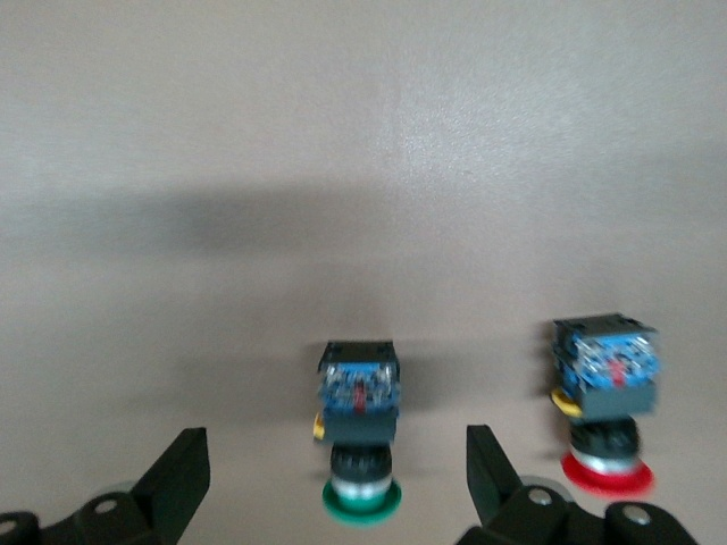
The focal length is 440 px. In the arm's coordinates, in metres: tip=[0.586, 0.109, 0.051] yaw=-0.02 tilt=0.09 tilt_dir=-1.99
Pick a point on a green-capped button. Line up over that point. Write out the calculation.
Green-capped button: at (361, 458)
Where the gripper would land: (342, 401)
Gap right in the image ≈ 0.008 m
Gap up in the image ≈ -0.030 m
Image right, in the arm's axes = (cos(yaw), sin(yaw)) = (cos(-0.02), sin(-0.02)) = (1.000, -0.020)
Image up, in the arm's axes = (-sin(yaw), cos(yaw)) = (0.020, 1.000)
Move = gap right × image right + gap up × image up = 0.008 × (1.000, -0.020) + (-0.030) × (0.020, 1.000) = (0.007, -0.030) m
Target = tip + move = (0.586, 0.109) + (0.007, -0.030) = (0.593, 0.079) m
Length of the move = √(0.007² + (-0.030)²) = 0.031 m
Lined up before the move (within 0.02 m)? 0.031 ≥ 0.02, so no
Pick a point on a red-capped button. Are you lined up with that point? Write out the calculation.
Red-capped button: at (604, 422)
Where the gripper would land: (342, 401)
Gap right in the image ≈ 0.115 m
Gap up in the image ≈ -0.014 m
Image right, in the arm's axes = (cos(yaw), sin(yaw)) = (cos(-0.02), sin(-0.02)) = (1.000, -0.020)
Image up, in the arm's axes = (-sin(yaw), cos(yaw)) = (0.020, 1.000)
Move = gap right × image right + gap up × image up = 0.115 × (1.000, -0.020) + (-0.014) × (0.020, 1.000) = (0.115, -0.016) m
Target = tip + move = (0.586, 0.109) + (0.115, -0.016) = (0.701, 0.093) m
Length of the move = √(0.115² + (-0.016)²) = 0.116 m
Lined up (within 0.02 m)? 0.116 ≥ 0.02, so no
